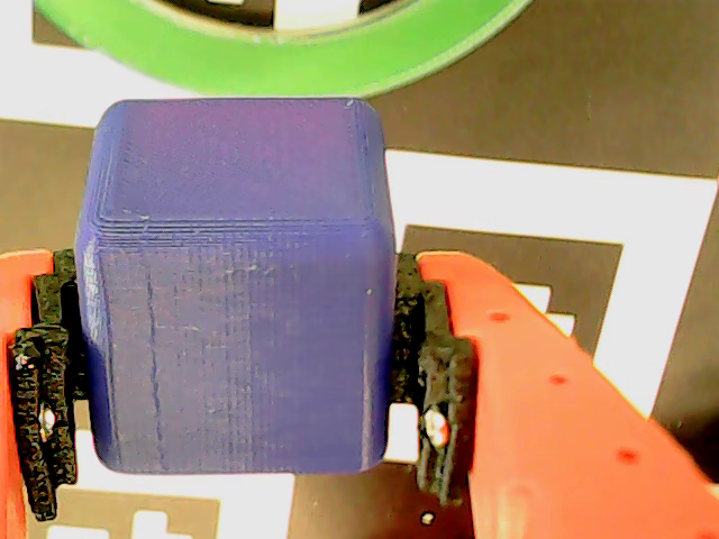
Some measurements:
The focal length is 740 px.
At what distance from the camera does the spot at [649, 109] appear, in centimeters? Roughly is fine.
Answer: 11cm
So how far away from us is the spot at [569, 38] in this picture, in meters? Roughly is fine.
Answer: 0.10m
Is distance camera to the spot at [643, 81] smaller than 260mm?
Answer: Yes
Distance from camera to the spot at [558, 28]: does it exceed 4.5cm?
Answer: Yes
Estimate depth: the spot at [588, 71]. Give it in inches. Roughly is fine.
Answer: 4in
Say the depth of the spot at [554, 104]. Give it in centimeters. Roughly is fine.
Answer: 11cm
